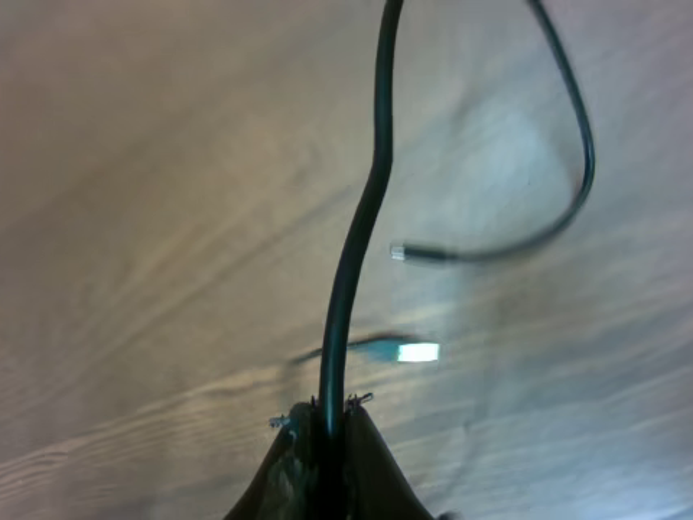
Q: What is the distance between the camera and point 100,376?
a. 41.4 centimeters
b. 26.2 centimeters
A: a
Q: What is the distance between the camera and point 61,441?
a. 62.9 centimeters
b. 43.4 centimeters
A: b
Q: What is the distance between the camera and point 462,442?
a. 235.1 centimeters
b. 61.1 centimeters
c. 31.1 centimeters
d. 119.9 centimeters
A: c
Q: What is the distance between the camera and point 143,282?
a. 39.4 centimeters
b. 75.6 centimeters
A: a
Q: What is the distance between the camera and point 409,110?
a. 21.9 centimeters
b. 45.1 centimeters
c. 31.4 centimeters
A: c
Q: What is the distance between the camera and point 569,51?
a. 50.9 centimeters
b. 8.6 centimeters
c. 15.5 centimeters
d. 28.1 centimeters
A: d
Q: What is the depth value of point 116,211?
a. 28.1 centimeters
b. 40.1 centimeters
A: b
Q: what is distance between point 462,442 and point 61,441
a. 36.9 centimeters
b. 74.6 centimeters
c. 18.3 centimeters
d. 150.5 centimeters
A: a
